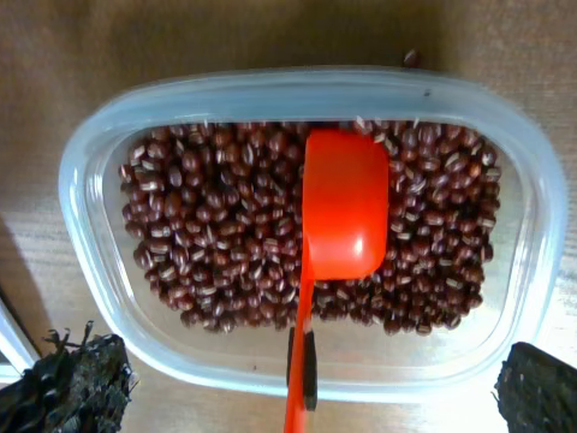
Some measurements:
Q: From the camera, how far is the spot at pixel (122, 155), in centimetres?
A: The camera is 13.7cm from the spot at pixel (122, 155).
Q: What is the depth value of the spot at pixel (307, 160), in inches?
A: The spot at pixel (307, 160) sits about 5.2in away.
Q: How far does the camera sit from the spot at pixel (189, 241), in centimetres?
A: It's 15.1cm away.
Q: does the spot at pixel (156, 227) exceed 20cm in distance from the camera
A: No.
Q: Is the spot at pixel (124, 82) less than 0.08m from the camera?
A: No.
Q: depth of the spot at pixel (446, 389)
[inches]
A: Roughly 5.6in.
